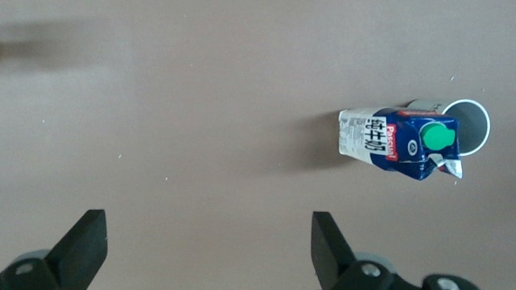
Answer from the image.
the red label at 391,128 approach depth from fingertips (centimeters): 28.2
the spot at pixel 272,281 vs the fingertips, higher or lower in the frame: lower
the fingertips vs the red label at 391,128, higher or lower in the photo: lower
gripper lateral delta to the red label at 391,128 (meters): 0.215 right
